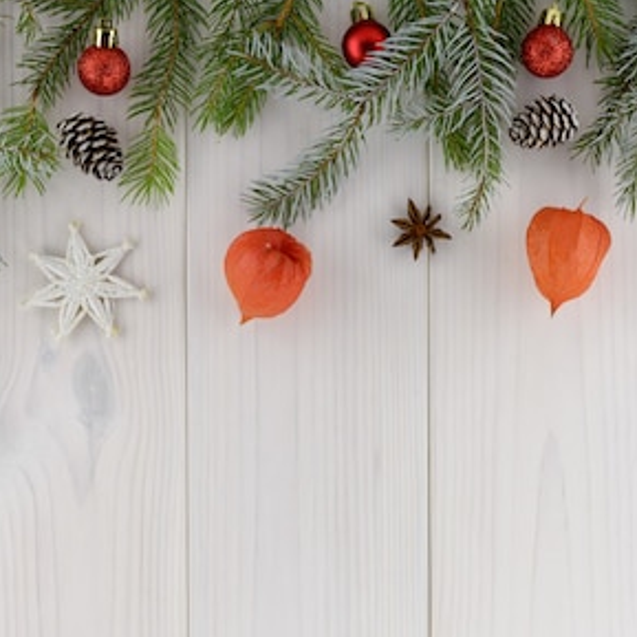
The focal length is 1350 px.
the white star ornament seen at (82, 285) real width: 59 millimetres
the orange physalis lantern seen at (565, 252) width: 36 millimetres
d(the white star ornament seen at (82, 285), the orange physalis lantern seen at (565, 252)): 233 millimetres
